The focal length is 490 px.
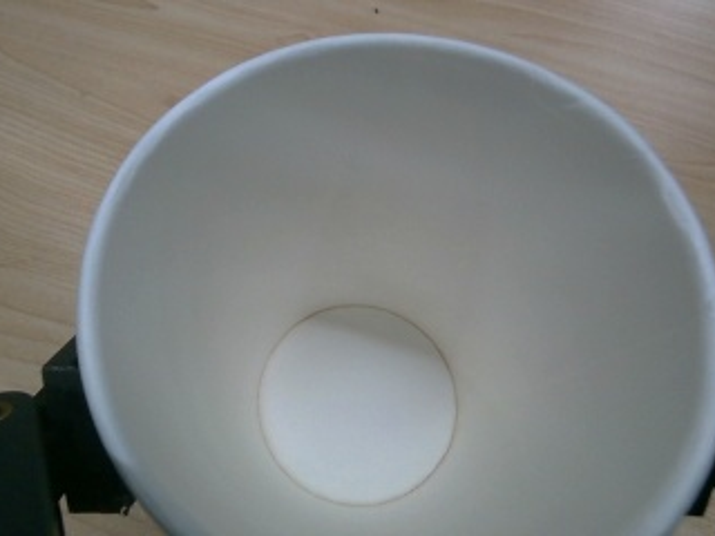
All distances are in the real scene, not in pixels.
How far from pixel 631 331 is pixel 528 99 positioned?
0.04m

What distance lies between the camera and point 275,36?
22.6 cm

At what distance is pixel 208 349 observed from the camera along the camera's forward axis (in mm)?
93

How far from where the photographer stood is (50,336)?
15.1 centimetres

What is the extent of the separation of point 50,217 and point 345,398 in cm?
13.0

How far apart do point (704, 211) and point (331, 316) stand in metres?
0.17

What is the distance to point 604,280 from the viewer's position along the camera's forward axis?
80 millimetres

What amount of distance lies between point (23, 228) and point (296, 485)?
13.8 centimetres

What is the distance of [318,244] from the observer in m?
0.11

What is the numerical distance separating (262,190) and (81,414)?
1.89 inches

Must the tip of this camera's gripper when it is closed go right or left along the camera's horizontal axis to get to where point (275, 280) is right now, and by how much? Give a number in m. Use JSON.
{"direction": "left", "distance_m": 0.019}

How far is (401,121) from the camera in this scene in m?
0.09

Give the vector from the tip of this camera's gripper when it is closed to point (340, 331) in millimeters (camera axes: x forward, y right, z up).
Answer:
(22, -5, -9)

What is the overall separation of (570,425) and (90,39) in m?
0.24

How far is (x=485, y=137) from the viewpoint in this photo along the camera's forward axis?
0.09 m

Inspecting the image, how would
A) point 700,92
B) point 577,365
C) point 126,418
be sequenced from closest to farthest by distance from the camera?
point 126,418 → point 577,365 → point 700,92

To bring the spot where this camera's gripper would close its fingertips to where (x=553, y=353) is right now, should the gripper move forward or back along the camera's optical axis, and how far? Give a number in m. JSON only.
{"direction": "back", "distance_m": 0.024}

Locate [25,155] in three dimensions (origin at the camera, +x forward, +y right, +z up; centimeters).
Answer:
(18.1, -13.1, 4.5)

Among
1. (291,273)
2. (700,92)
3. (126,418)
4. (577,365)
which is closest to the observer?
(126,418)

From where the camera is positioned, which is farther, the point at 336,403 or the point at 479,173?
the point at 336,403

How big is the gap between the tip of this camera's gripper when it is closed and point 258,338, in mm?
26

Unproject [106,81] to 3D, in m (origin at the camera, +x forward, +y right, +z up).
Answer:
(0.202, -0.109, 0.081)

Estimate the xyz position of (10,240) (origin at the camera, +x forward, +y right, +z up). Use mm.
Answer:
(164, -125, 10)

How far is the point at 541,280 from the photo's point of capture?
9.1cm

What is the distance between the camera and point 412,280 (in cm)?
12.0

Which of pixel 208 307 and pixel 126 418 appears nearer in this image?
pixel 126 418

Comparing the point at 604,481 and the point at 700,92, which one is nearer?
the point at 604,481
